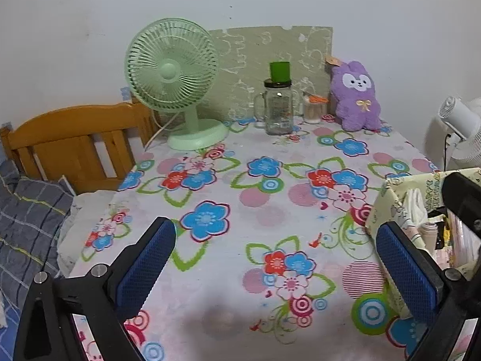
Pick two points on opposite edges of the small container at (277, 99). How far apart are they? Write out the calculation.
Real size ≈ 18.7 cm
Opposite edges: (272, 62), (274, 135)
Size in pixels = √((274 - 272)² + (135 - 62)²) = 73 px
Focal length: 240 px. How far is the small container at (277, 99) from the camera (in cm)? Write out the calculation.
Distance from the camera = focal length × real size / size in pixels = 240 × 18.7 / 73 = 61.5 cm
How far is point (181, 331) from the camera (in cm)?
20.0
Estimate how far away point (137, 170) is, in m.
0.50
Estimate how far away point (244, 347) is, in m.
0.19
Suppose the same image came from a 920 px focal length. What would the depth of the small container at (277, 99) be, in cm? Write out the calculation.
Distance from the camera = focal length × real size / size in pixels = 920 × 18.7 / 73 = 235.7 cm
